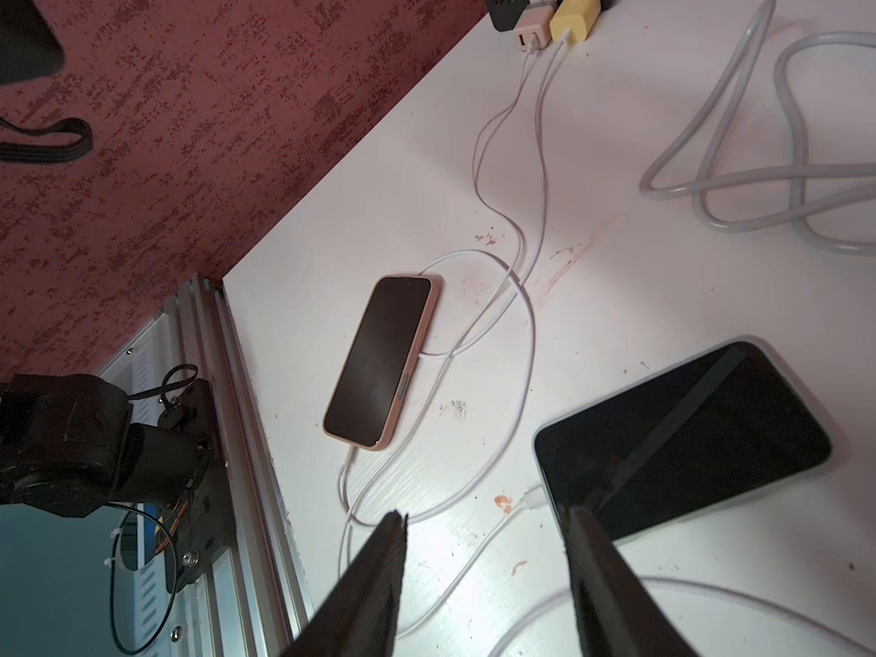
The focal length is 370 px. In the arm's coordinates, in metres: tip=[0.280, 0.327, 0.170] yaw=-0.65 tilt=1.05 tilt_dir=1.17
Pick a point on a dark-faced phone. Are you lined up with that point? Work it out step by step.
Dark-faced phone: at (712, 430)
Where the gripper would land if it went straight down: (589, 546)
Gap right in the image ≈ 0.078 m
Gap up in the image ≈ 0.053 m
Image right, in the arm's axes = (cos(yaw), sin(yaw)) = (cos(-0.65), sin(-0.65)) = (0.796, -0.605)
Image up, in the arm's axes = (-sin(yaw), cos(yaw)) = (0.605, 0.796)
Move = gap right × image right + gap up × image up = 0.078 × (0.796, -0.605) + 0.053 × (0.605, 0.796) = (0.094, -0.005) m
Target = tip + move = (0.280, 0.327) + (0.094, -0.005) = (0.374, 0.322) m
Distance to move = √(0.094² + (-0.005)²) = 0.094 m
Lined up (within 0.02 m)? 0.094 ≥ 0.02, so no
